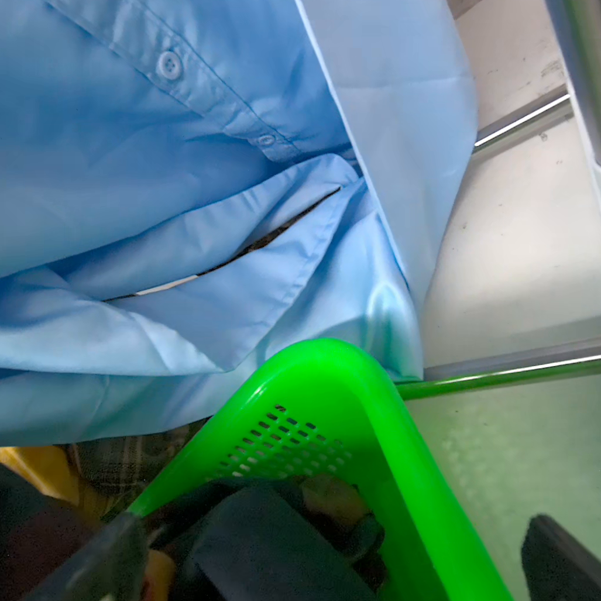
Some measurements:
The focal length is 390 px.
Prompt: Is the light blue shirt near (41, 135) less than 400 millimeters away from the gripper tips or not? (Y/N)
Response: Y.

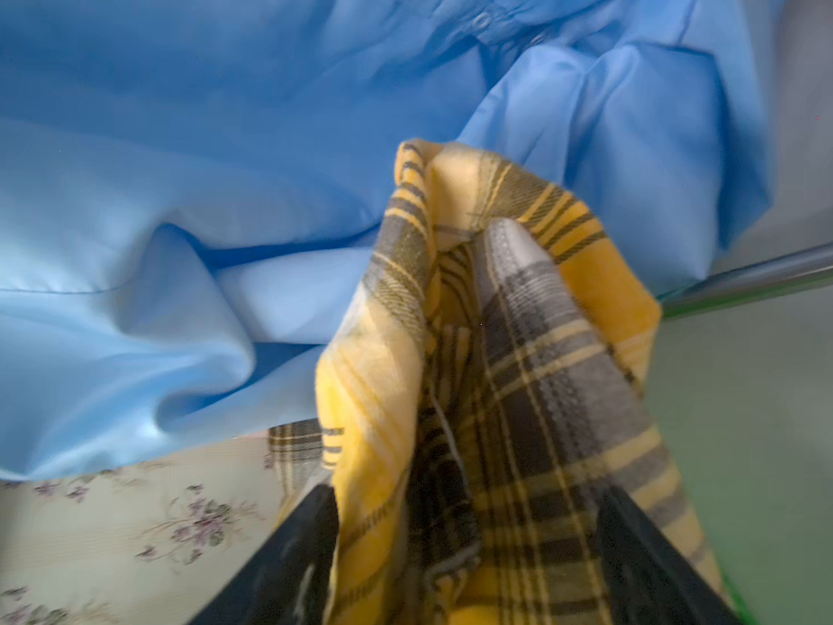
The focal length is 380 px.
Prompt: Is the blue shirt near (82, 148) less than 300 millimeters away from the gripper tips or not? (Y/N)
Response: Y.

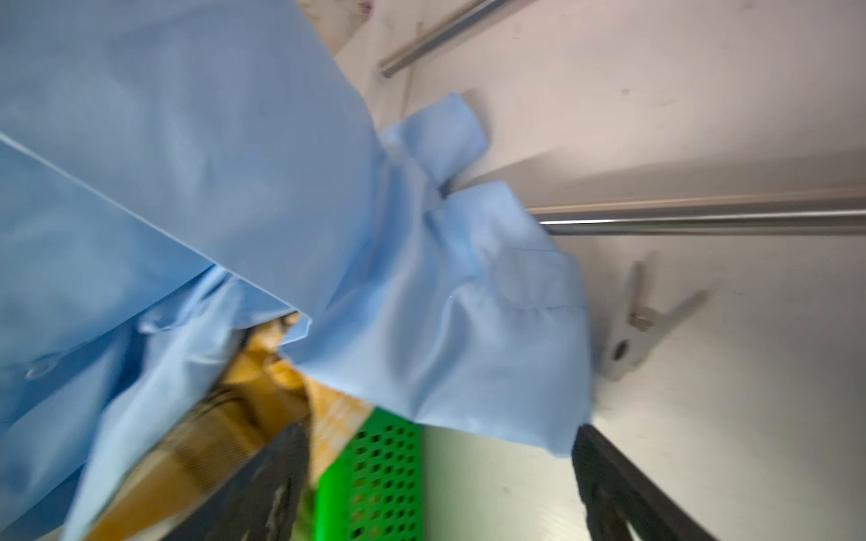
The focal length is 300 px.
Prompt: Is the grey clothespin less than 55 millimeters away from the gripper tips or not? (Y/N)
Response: N.

